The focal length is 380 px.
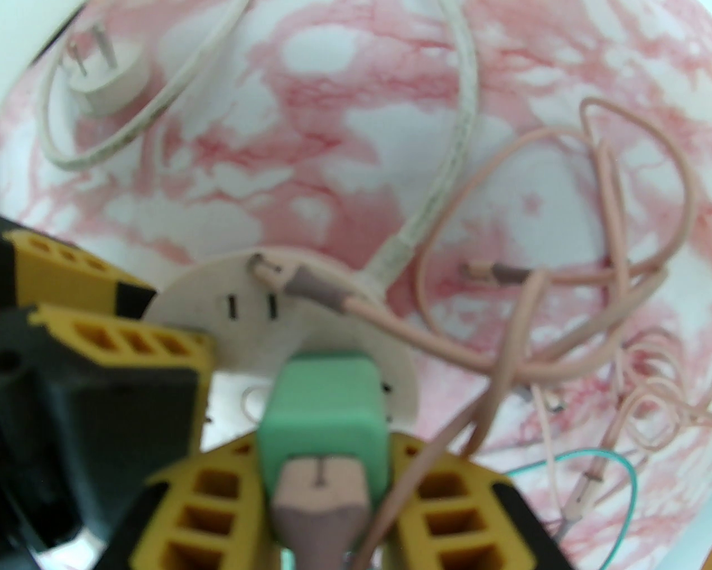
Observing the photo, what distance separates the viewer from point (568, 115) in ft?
0.420

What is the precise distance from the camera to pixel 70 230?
0.133 metres

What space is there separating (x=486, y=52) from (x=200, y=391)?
15.7cm

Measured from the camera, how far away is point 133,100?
12.5 cm

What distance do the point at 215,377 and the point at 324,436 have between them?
0.205 ft

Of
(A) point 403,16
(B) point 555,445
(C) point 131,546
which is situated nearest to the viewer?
(C) point 131,546

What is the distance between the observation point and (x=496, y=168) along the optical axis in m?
0.132

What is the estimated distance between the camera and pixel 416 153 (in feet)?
0.430

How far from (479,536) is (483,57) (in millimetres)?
158

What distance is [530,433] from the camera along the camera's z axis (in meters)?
0.148

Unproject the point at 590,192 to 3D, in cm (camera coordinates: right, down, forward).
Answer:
(10.2, -3.8, 13.3)

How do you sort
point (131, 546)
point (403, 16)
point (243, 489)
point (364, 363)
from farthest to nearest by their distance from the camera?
point (403, 16), point (364, 363), point (243, 489), point (131, 546)

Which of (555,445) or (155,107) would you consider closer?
(155,107)

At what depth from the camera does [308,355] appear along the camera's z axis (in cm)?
10.6

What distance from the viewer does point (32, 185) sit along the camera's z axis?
12.9cm

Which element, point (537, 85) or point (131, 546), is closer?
point (131, 546)

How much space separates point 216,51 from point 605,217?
0.182 m

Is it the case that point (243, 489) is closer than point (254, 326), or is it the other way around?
point (243, 489)

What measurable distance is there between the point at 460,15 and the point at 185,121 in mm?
124

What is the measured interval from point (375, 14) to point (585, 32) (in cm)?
10.8

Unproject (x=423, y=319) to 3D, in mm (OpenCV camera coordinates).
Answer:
(25, 13, 140)

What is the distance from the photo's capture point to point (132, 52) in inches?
4.06

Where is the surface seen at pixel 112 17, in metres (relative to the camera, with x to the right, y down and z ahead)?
(-0.123, -0.136, 0.117)
